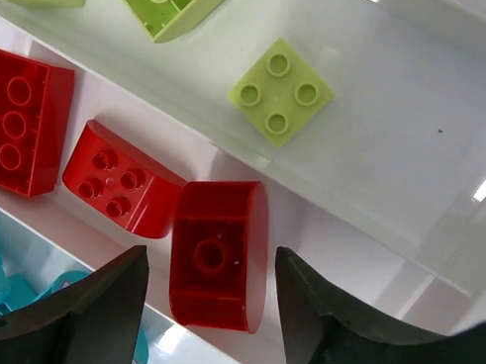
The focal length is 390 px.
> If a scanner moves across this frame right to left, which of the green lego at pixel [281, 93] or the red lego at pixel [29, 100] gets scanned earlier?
The green lego
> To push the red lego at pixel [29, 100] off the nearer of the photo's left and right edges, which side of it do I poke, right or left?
Right
